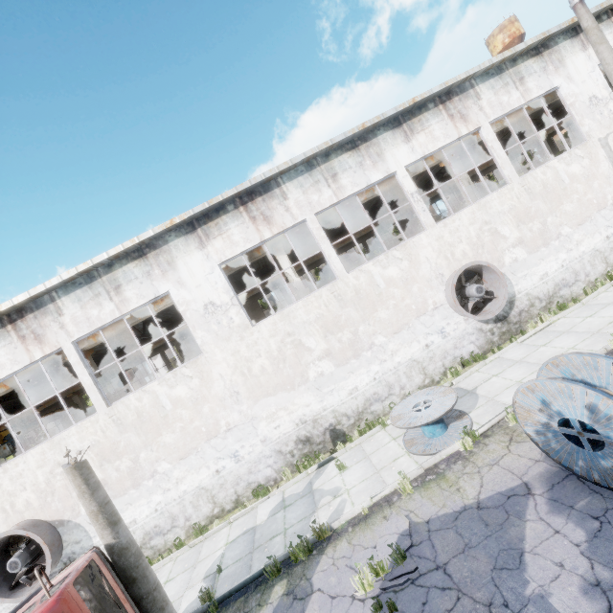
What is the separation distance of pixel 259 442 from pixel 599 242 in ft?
51.8

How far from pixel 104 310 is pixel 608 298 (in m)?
18.1

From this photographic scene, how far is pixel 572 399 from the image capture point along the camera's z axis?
4867 millimetres

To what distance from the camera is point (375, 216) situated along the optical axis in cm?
3091

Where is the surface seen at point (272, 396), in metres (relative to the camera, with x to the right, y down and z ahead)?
(-1.24, 3.28, 11.22)

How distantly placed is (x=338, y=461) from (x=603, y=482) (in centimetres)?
692

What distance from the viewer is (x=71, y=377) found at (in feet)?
75.5

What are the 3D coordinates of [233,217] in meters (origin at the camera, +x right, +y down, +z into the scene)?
(-2.73, -3.30, 11.41)

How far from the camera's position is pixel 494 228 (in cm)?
1229

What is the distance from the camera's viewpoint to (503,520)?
217 inches

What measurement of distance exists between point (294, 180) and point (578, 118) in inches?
487

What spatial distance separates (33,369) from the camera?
43.5ft

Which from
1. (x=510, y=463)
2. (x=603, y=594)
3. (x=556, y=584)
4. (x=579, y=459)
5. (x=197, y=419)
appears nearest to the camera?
(x=603, y=594)

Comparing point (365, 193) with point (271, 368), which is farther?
point (365, 193)

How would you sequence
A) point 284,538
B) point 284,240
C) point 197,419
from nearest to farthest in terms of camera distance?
point 284,538 → point 197,419 → point 284,240

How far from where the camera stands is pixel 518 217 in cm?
1240

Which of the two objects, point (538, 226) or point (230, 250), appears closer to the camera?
point (230, 250)

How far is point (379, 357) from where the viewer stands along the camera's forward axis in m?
11.6

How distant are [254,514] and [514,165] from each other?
5004 cm

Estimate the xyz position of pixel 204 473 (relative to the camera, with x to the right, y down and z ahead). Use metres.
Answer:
(-3.62, 5.94, 10.89)

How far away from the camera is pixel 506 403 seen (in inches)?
336

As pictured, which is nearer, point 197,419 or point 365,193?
point 197,419

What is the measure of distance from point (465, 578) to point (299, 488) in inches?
238
